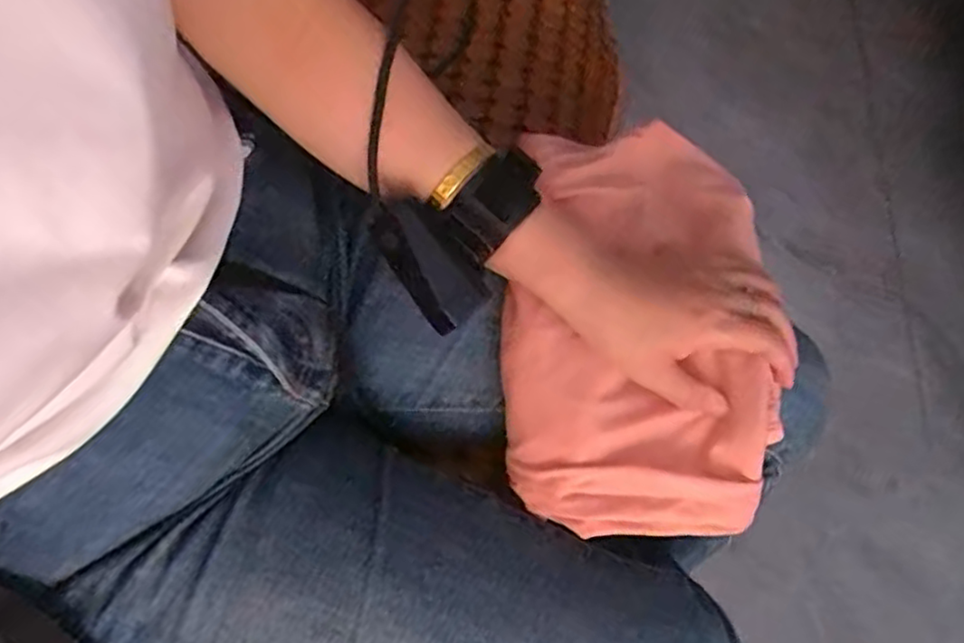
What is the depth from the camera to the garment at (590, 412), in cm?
42.4
